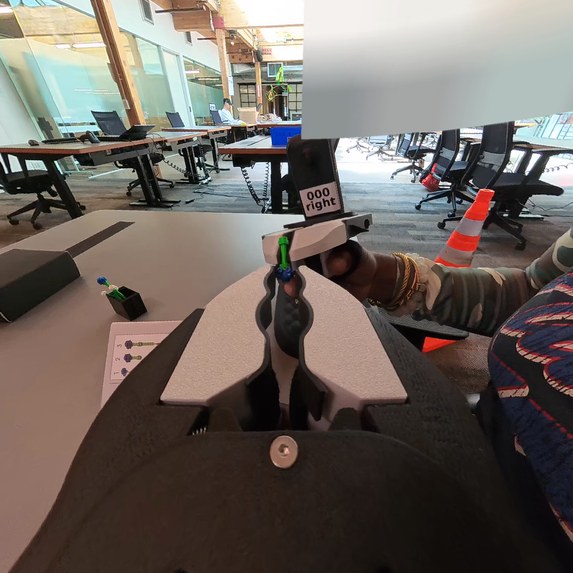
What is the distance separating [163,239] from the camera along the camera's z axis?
54.1 centimetres

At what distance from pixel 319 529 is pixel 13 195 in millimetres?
5486

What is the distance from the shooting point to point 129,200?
3289 millimetres

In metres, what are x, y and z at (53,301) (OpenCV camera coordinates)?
(-0.348, 0.023, 0.359)

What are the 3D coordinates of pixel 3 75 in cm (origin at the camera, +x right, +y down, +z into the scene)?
(-425.8, -317.0, 362.0)

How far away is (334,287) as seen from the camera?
0.351 ft

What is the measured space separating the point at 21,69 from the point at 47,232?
5624 millimetres

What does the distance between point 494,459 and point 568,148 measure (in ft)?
9.17

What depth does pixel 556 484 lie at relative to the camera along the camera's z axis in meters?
0.12

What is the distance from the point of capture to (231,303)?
98 mm

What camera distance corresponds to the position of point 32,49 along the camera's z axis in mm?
3567

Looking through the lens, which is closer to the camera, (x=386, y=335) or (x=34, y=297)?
(x=386, y=335)

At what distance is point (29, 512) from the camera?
16.4 centimetres

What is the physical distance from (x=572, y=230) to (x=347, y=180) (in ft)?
13.80

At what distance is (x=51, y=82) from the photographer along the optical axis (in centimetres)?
382.6

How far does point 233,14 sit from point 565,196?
6.74 metres

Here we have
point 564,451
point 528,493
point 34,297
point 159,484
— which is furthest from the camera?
point 34,297

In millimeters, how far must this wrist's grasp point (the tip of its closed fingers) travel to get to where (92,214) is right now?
808

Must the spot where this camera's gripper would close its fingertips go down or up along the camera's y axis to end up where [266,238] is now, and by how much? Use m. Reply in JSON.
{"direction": "up", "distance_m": 0.024}

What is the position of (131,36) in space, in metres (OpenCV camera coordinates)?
(-2.902, -4.675, 4.491)

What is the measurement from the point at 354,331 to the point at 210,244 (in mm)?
483

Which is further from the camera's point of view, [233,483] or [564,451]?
[564,451]

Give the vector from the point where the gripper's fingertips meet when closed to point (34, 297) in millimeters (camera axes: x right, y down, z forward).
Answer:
(-361, 26, 202)

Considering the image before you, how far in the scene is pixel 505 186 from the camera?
6.277 ft

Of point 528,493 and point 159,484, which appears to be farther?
point 528,493

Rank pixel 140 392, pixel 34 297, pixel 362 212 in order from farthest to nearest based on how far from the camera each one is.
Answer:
pixel 362 212
pixel 34 297
pixel 140 392

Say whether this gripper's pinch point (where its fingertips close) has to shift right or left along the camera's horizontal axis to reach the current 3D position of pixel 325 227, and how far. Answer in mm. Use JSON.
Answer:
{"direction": "right", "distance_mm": 26}
